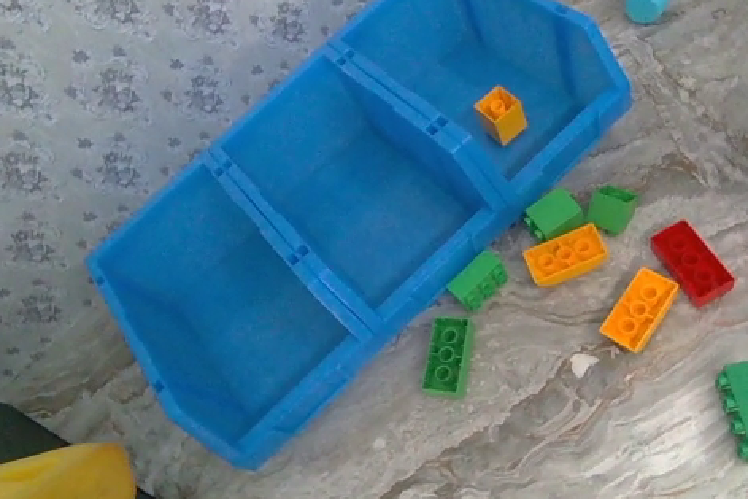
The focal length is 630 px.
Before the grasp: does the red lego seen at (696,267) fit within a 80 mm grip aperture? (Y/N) Y
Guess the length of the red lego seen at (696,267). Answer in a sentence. The estimate for the length of the red lego seen at (696,267) is 65 mm.
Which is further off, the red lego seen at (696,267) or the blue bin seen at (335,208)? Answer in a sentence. Between the red lego seen at (696,267) and the blue bin seen at (335,208), the one lying at greater depth is the blue bin.
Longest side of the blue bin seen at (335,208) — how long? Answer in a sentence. The longest side of the blue bin seen at (335,208) is approximately 456 mm.
